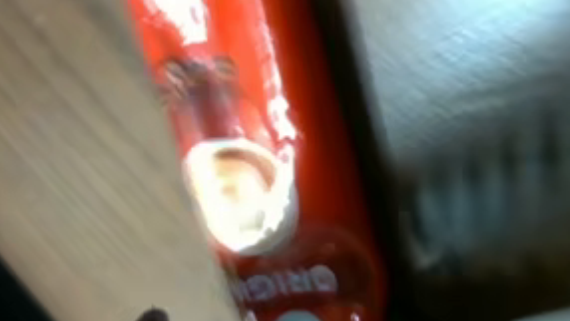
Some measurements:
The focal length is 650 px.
Prompt: How much distance lies between the surface at (x=130, y=208) and the surface at (x=162, y=162), point to point?
Response: 2 cm

Prompt: dist the surface at (x=152, y=290) to the surface at (x=443, y=56)?
Response: 10 cm

Prompt: Is the surface at (x=417, y=252) more in the foreground than the surface at (x=162, y=162)? Write 1 for yes and 0 for no.
Response: 1

Prompt: farther from camera: the surface at (x=188, y=268) than the surface at (x=48, y=218)? Write 1 for yes and 0 for no.
Response: 0

